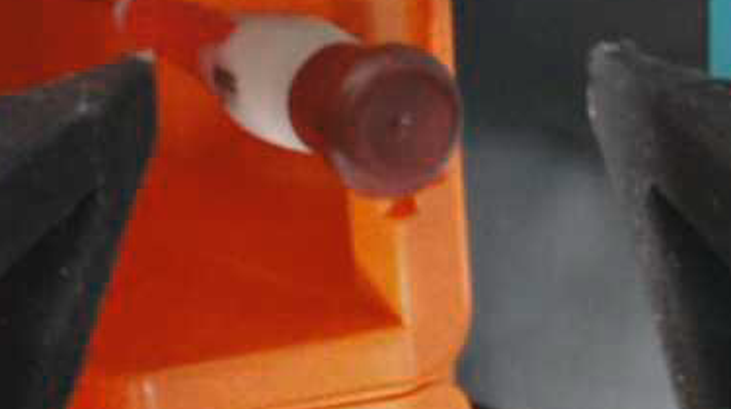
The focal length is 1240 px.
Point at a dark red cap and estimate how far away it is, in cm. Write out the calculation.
Position in the image: (375, 110)
Edges: (321, 51), (441, 171)
Apparent size = sqrt((441 - 321)**2 + (171 - 51)**2) = 170 px
Physical size ~ 2.1 cm
Distance from the camera = focal length * physical size / apparent size = 1240 * 2.1 / 170 = 15.3 cm
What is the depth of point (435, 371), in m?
0.190
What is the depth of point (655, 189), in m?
0.143
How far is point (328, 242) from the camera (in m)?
0.217
